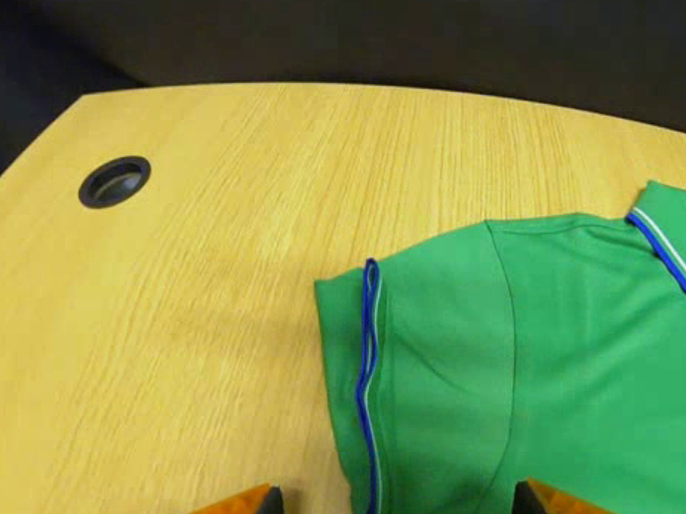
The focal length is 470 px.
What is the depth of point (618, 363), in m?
0.199
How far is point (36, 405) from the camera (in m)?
0.170
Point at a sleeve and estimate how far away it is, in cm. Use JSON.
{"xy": [412, 310], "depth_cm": 21.1}
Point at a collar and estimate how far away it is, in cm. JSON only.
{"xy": [682, 218], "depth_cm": 24.7}
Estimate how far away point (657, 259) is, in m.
0.236
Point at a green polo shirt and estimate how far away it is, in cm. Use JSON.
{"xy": [649, 359], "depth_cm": 20.0}
